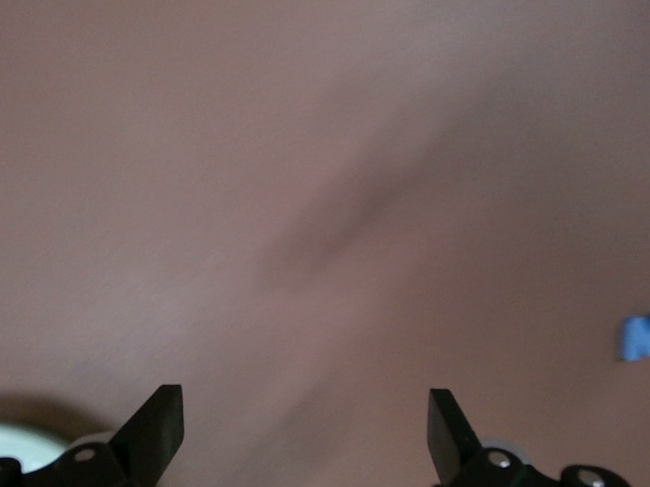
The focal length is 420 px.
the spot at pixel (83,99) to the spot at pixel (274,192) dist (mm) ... 133
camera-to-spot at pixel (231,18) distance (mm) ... 262
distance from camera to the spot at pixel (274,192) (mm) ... 274
